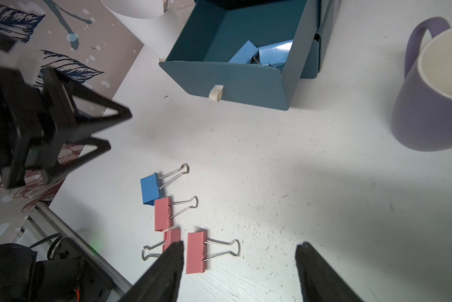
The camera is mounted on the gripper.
If someone named the wrong side of the pink binder clip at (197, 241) for the mug from the camera's view, which side would the error say: right or left? -> Left.
Which is horizontally closer to the image's right edge, the pink binder clip or the mug? -> The mug.
Suppose a depth-based mist overlay is applied to the picture. Which of the pink binder clip or the mug would be hidden less by the mist? -> The mug.
Ranked by vertical place in the image, with rank 1 nearest the top edge, which of the mug or the pink binder clip has the lower-numbered rank? -> The mug.
